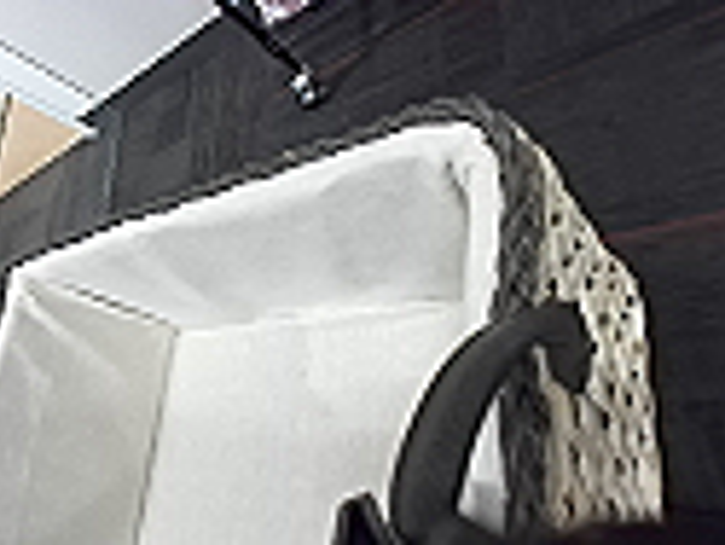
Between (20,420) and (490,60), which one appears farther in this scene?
(490,60)

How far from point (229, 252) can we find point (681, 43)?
2.886 ft

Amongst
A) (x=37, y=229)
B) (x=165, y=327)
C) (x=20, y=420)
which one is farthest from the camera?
(x=37, y=229)

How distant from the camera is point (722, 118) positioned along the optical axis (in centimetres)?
79.6

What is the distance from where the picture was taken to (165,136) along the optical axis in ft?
5.59

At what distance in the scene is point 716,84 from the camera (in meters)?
0.81

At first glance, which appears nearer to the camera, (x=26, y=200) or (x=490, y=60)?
(x=490, y=60)

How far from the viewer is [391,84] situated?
118.1 centimetres

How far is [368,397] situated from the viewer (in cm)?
30.7

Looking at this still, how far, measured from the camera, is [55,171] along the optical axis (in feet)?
7.25

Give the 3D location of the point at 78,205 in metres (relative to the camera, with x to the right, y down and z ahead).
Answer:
(-1.163, -0.275, 1.958)

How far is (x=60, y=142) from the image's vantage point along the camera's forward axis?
226.9 centimetres

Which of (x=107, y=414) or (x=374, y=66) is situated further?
(x=374, y=66)

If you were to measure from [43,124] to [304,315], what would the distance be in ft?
9.20

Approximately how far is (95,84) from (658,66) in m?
1.77

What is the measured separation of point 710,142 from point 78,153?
221.2 centimetres

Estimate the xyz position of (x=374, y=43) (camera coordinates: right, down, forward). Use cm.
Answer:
(2.5, -56.1, 125.3)

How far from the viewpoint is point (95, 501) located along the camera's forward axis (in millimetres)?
362

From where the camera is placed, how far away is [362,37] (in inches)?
50.42

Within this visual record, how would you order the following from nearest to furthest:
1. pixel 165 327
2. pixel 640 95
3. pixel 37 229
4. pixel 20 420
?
pixel 20 420 < pixel 165 327 < pixel 640 95 < pixel 37 229

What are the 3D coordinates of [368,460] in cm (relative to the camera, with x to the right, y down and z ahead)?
(0.3, 11.3, 30.3)

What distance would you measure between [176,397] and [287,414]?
0.12m

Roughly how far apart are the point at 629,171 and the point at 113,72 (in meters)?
1.69
